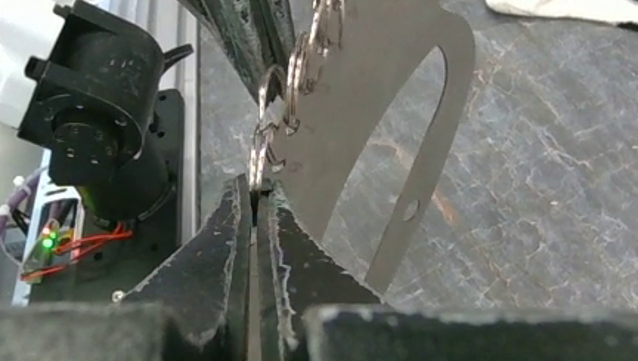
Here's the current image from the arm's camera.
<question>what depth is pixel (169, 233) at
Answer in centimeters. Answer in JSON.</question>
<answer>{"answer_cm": 43.0}</answer>
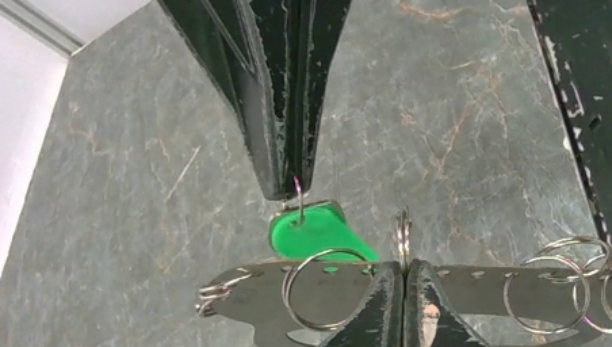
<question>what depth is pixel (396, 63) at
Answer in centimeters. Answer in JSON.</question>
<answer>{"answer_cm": 52.5}</answer>
